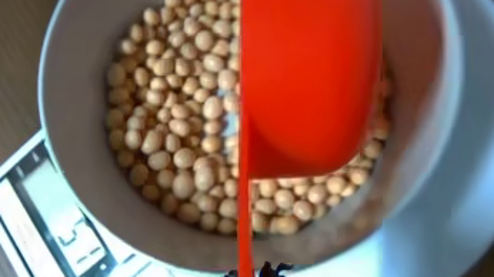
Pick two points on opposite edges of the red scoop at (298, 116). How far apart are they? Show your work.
True size ≈ 2.8 cm
Endpoints: (238, 116), (371, 117)
Apparent size = √((371 - 238)² + (117 - 116)²) = 133 px
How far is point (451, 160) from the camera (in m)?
0.158
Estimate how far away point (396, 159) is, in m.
0.145
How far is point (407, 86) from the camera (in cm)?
14.9
